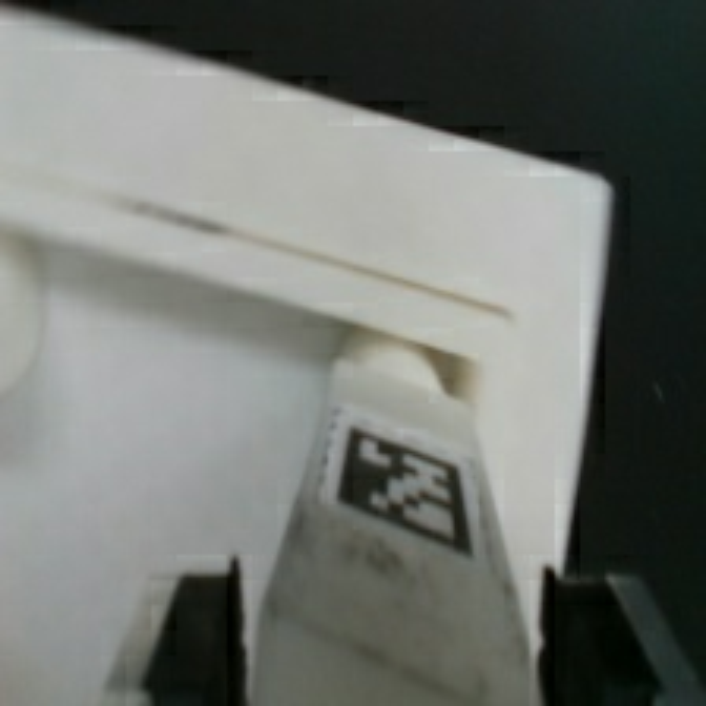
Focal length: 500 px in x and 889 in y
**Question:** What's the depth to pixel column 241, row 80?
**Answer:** 11 centimeters.

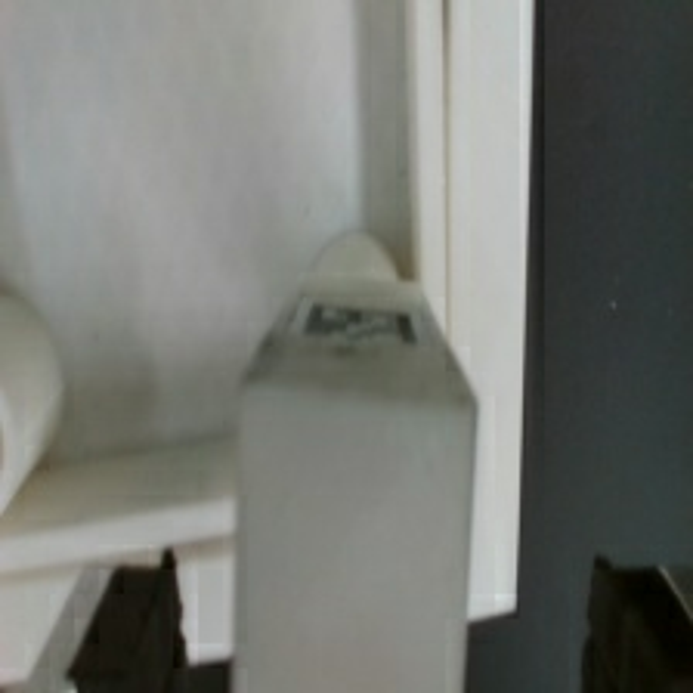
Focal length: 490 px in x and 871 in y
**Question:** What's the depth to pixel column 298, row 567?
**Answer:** 6 centimeters.

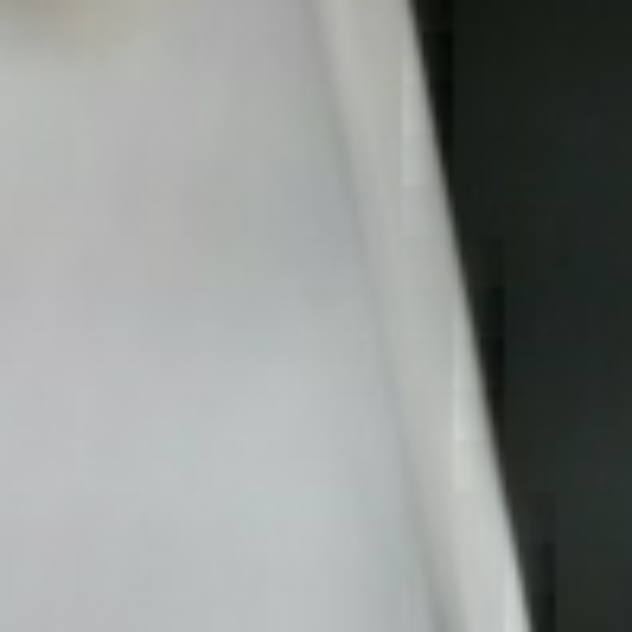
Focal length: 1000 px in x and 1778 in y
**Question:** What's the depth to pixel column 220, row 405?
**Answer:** 14 centimeters.

